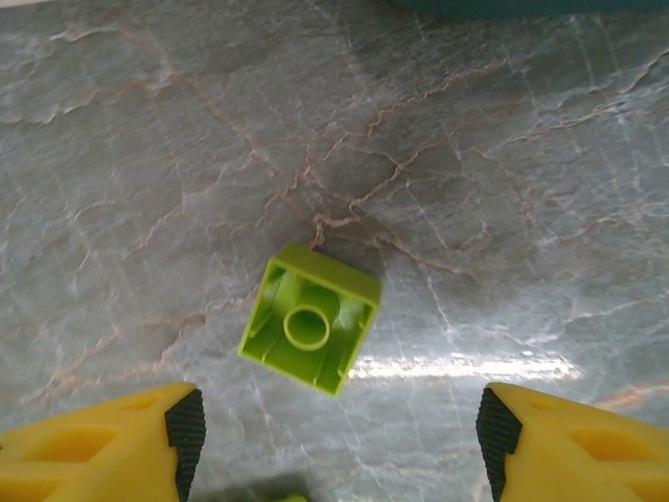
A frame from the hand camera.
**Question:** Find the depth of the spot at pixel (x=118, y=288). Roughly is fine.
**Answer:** 0.15 m or so.

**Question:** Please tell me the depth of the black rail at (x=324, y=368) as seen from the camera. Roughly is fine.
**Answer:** There isn't a black rail in this view.

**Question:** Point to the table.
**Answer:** (x=502, y=187)

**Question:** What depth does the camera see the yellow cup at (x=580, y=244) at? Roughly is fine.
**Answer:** This image doesn't seem to have a yellow cup in it.

